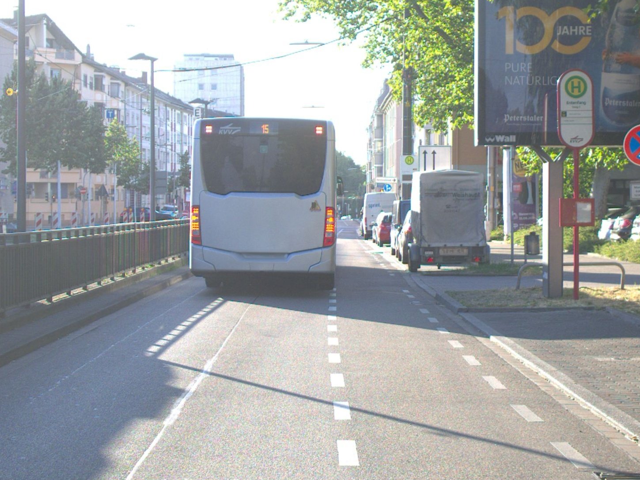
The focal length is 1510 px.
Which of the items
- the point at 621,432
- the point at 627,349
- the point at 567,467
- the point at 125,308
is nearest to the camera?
the point at 567,467

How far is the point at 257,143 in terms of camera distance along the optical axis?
25496 mm

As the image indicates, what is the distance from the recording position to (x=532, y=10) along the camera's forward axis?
2469 cm

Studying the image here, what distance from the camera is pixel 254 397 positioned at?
12.3 meters

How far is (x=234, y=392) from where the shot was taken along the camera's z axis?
12.6 metres

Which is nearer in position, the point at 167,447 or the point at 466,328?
the point at 167,447

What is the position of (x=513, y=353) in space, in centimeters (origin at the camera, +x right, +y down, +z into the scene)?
(212, 123, 1665)

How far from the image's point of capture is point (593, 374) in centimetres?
1409

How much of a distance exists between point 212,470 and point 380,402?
3.43m

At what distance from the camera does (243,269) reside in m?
25.5

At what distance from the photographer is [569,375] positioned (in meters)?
14.1

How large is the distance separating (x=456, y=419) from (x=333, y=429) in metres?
1.07

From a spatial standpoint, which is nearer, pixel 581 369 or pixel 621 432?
pixel 621 432

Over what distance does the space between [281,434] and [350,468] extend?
1392 millimetres

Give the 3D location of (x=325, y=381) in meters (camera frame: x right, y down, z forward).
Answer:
(0.05, 1.25, 13.48)

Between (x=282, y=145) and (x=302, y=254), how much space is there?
1850 millimetres

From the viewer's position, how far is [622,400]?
1219cm

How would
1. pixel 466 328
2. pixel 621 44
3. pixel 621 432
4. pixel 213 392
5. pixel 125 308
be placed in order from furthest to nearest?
pixel 621 44 → pixel 125 308 → pixel 466 328 → pixel 213 392 → pixel 621 432

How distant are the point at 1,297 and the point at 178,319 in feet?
15.9

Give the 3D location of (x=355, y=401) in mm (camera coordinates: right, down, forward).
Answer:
(287, 1294, 12229)

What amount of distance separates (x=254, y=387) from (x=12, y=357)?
8.36 ft

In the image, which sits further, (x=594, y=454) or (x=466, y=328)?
(x=466, y=328)

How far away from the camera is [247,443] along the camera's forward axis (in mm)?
10001
